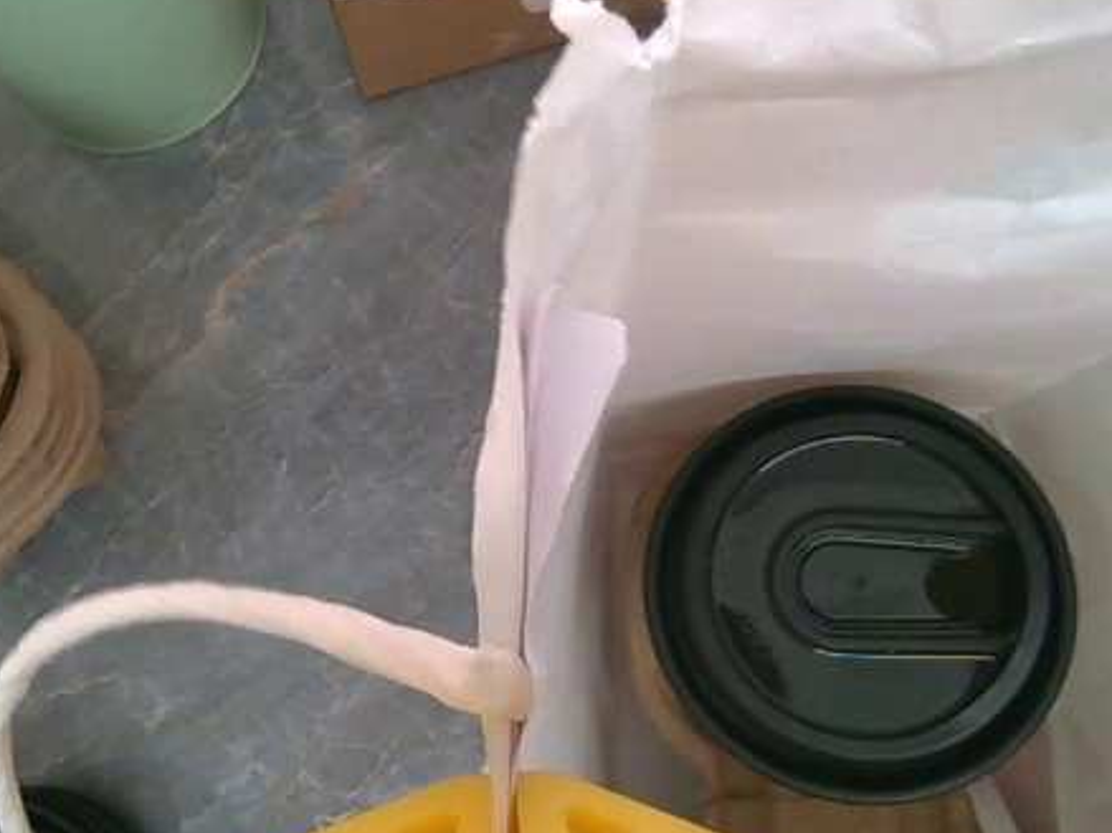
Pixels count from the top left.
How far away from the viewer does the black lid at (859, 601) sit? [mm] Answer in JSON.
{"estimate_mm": 202}
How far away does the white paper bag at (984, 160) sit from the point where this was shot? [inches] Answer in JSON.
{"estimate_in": 5.2}
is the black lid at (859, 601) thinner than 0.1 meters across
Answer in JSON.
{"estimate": true}
